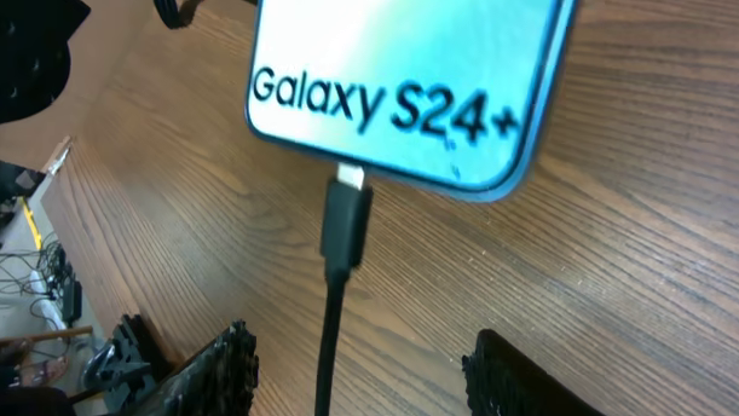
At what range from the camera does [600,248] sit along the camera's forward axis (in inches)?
9.94

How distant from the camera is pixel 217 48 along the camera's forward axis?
21.06 inches

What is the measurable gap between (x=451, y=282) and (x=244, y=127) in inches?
12.06

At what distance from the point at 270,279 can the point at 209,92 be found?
28.6 cm

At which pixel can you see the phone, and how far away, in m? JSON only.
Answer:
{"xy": [409, 73], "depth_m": 0.077}

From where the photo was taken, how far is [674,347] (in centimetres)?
22.2

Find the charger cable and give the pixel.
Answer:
(334, 315)

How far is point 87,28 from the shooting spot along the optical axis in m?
0.65

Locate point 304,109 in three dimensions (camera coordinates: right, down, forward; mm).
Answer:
(-15, -23, 92)

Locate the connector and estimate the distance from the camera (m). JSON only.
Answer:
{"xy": [346, 224], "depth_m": 0.092}

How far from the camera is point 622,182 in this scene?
256 mm

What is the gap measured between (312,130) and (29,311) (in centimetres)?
356.7

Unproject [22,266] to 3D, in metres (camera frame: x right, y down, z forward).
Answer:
(-2.554, 0.431, 2.864)

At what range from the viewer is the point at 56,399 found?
0.29 m

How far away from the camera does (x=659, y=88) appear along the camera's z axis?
259 mm

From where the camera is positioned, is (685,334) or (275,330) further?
(275,330)

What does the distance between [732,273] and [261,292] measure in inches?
13.91

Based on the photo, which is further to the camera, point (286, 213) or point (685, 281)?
point (286, 213)

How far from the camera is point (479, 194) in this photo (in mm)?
70

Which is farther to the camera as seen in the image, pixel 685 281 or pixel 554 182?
pixel 554 182
